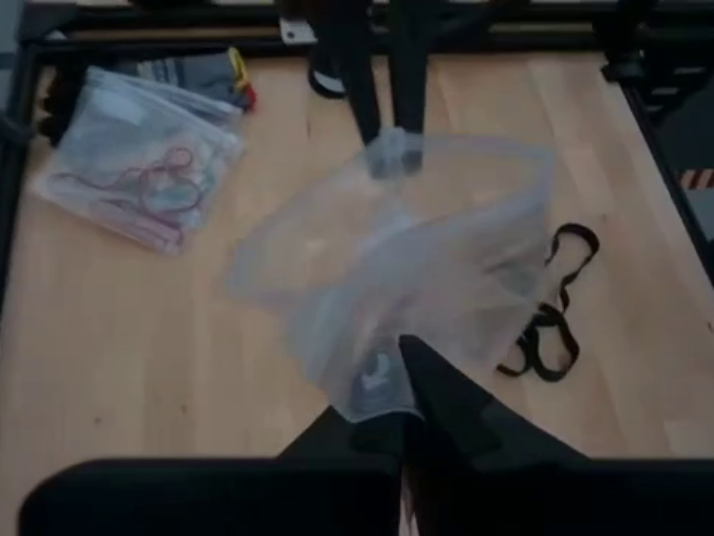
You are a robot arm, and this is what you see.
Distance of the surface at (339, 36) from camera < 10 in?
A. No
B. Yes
B.
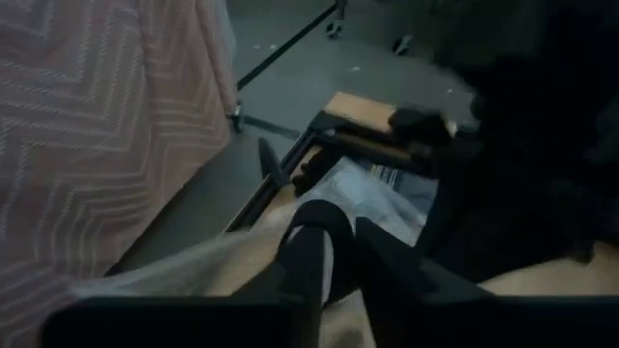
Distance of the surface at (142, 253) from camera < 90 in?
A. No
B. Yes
B.
